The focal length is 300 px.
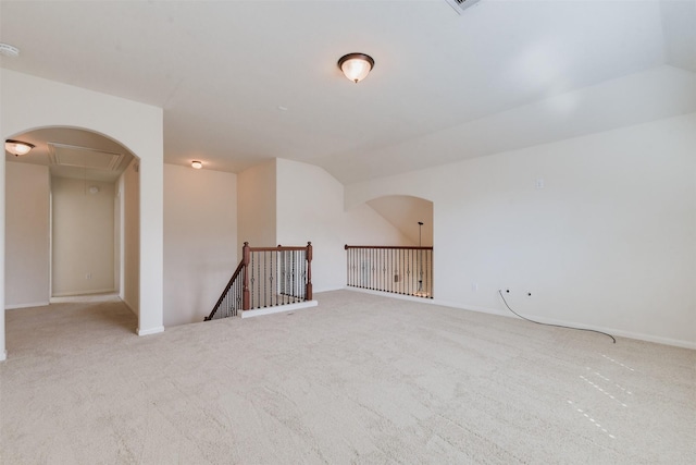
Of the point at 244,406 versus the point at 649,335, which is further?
the point at 649,335

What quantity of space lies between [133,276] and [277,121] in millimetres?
4033

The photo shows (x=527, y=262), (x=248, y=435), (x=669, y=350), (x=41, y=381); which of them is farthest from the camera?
(x=527, y=262)

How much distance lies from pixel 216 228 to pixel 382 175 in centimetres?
420

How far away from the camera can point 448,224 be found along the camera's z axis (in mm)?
5535

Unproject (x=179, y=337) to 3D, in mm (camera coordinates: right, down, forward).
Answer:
(-2044, 1270, 3695)

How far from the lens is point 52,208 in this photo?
7.21m

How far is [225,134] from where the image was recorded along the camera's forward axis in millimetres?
4984

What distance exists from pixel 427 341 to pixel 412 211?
15.1 feet

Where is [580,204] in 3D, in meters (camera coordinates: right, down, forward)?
(3.12, -0.38, 4.09)

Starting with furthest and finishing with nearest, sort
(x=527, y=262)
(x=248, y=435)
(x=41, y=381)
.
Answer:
(x=527, y=262), (x=41, y=381), (x=248, y=435)

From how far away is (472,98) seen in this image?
12.1 feet

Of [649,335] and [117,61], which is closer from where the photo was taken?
[117,61]

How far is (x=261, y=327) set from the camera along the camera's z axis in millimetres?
4125

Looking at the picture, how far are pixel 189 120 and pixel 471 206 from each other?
4651 millimetres

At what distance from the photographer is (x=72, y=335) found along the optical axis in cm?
380

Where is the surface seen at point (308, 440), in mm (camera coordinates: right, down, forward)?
(-238, 1246, 1822)

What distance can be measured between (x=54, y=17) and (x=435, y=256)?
18.3ft

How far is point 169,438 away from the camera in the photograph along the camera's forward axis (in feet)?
6.05

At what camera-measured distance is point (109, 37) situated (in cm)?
261

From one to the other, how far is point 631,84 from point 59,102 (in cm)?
620

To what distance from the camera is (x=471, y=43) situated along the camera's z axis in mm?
2662
